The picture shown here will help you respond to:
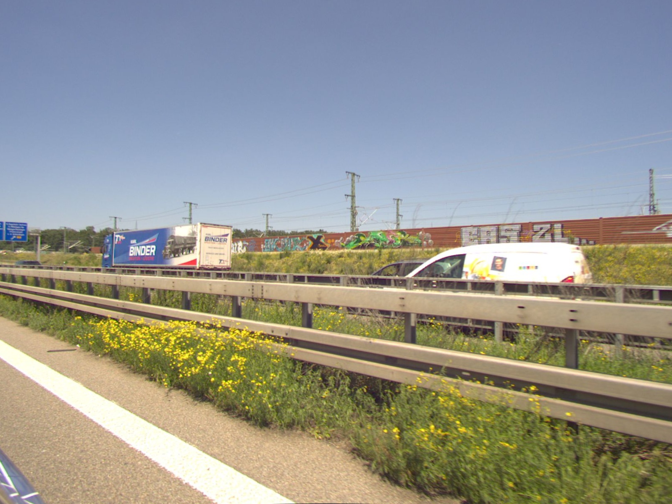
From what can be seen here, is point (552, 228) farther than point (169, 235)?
Yes

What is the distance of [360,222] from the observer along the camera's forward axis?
62134 millimetres

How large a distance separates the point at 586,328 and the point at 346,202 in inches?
2199

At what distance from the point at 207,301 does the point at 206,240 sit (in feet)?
64.0

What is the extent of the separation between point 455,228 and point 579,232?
10.2 m

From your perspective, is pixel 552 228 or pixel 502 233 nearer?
pixel 552 228

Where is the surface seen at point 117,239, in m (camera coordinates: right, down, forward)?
(-18.78, -1.04, 35.58)

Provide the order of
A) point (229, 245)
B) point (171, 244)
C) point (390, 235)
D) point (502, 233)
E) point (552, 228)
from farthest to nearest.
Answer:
point (390, 235), point (502, 233), point (552, 228), point (171, 244), point (229, 245)

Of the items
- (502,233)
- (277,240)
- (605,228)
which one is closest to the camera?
(605,228)

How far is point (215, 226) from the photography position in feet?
84.3

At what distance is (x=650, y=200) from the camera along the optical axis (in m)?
57.1

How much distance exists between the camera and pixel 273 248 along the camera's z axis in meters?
56.3

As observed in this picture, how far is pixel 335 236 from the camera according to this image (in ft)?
161

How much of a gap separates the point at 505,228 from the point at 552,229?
3681mm

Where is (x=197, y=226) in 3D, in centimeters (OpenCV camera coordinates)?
(-905, -161, 2718)

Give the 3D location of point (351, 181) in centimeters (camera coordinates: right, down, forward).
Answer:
(215, -967, 5942)

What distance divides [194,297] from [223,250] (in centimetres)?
1869

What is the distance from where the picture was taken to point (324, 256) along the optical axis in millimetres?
47216

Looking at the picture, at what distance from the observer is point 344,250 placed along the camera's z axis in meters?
48.1

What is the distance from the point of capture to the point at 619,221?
3121 centimetres

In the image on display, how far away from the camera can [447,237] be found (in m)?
40.0

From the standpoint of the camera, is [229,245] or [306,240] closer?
[229,245]

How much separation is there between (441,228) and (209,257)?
76.0ft
